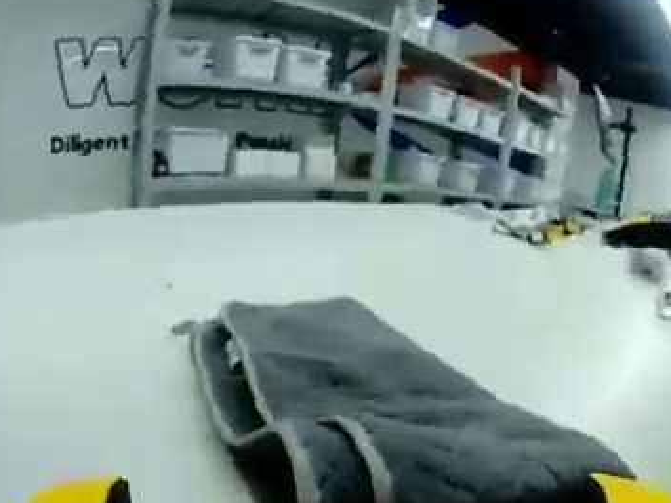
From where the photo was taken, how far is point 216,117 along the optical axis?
2614mm

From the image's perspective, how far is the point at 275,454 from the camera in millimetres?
188

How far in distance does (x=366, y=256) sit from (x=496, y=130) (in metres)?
3.279

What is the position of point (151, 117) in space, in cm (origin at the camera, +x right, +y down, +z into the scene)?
(-91.2, -69.6, 180.2)

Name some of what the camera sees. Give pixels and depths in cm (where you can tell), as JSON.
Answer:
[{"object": "table", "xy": [0, 368]}, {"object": "folded grey towel", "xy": [363, 442], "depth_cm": 14.2}]

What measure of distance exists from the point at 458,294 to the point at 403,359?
28.6 centimetres

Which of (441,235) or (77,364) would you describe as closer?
(77,364)

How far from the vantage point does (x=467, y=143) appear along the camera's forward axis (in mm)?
4067

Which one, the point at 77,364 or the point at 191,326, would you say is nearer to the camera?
the point at 77,364

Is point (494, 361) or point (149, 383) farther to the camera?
point (494, 361)

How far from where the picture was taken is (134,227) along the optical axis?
2.513 ft

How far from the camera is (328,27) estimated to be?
2.508 meters

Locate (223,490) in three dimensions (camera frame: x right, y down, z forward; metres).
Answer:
(-0.065, 0.132, 0.192)

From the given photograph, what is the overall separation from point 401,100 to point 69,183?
2511 mm

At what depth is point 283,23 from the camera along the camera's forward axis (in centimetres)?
250.6

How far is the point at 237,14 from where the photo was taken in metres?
2.288

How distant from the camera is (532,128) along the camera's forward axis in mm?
3745

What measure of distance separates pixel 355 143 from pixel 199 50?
1.623 m
